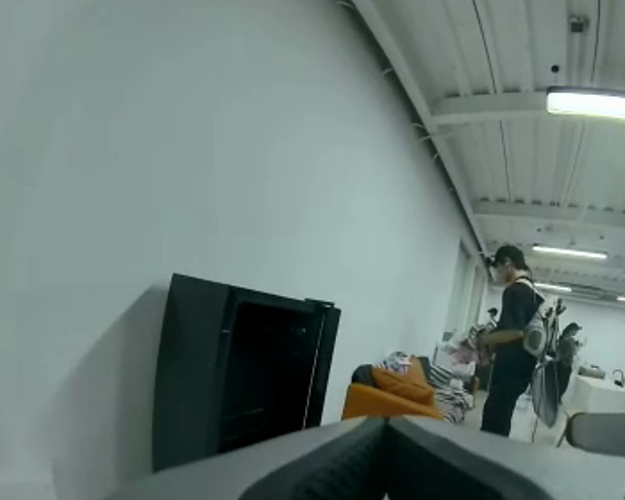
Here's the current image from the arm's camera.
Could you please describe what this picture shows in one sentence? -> A tilted view of a white-walled room shows an open black cabinet-like appliance, an orange sofa with fabrics piled on it, and people in dark clothing standing further back, with the dark gripper at the bottom edge.
Which of the two, the sofa at 399,397 or the fridge at 234,390, is further from the camera? -> The sofa.
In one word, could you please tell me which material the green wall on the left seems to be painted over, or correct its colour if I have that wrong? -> White
how far away is the spot at pixel 404,384 from the camera in this shot
Report lengths in metres. -> Approx. 1.50 m.
The fridge at 234,390 is how far from the spot at pixel 404,384? Report lengths in metres. -> Approx. 1.08 m.
Please report the distance between the lens and the spot at pixel 156,384. Report lengths in metres. -> Approx. 0.82 m.
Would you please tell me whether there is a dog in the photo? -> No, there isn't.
